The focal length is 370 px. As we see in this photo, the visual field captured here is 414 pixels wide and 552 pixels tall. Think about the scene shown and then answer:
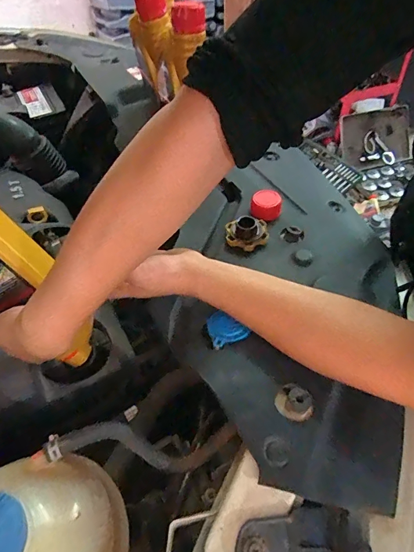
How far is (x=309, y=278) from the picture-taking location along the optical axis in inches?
19.06

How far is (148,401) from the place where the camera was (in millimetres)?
515

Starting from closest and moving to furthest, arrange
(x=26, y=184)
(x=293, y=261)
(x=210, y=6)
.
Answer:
(x=293, y=261)
(x=26, y=184)
(x=210, y=6)

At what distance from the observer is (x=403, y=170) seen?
211.2cm

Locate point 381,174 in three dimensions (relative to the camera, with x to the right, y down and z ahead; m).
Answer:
(0.986, -0.572, 2.111)

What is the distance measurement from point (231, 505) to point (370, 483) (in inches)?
4.78

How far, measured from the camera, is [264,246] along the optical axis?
530mm

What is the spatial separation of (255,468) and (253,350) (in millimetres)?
119

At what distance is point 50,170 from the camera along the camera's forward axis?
82.0cm

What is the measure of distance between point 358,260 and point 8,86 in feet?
3.459

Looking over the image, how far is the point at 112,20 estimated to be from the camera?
1991mm

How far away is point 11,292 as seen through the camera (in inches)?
16.57

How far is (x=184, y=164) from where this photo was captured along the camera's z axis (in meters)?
0.286

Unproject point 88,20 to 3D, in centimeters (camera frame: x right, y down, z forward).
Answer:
(-69.6, -149.9, 219.1)

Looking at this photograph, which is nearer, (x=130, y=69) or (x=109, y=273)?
(x=109, y=273)

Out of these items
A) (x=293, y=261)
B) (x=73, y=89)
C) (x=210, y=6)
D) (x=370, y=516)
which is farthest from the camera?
(x=210, y=6)

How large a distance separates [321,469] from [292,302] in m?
0.153

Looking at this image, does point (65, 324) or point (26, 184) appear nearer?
point (65, 324)

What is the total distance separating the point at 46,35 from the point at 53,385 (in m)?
1.086

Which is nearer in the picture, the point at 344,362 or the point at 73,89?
the point at 344,362

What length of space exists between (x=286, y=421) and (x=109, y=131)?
824 millimetres

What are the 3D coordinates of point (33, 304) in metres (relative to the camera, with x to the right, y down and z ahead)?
(-0.160, 0.026, 0.346)

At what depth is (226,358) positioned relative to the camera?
0.402 meters
